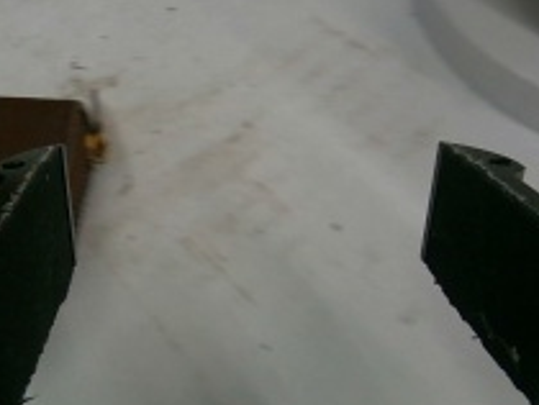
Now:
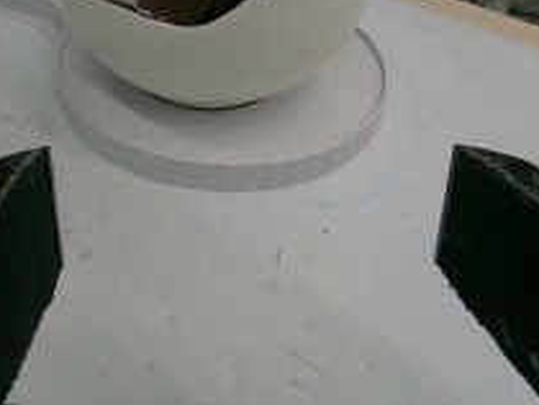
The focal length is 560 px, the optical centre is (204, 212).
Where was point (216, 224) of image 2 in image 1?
out of view
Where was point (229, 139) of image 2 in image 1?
out of view
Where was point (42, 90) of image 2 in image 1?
[396, 9]
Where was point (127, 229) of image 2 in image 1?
out of view
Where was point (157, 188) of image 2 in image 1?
out of view
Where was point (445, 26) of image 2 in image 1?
out of view
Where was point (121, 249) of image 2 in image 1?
out of view
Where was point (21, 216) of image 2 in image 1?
on the gripper
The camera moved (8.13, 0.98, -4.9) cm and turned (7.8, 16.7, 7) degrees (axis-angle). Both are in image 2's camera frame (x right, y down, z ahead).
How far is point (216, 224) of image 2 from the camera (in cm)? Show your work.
In image 1: out of view, so can't triangulate
Estimated depth ≈ 22.4 cm
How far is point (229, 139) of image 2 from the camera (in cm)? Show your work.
In image 1: out of view, so can't triangulate
Estimated depth ≈ 24.1 cm
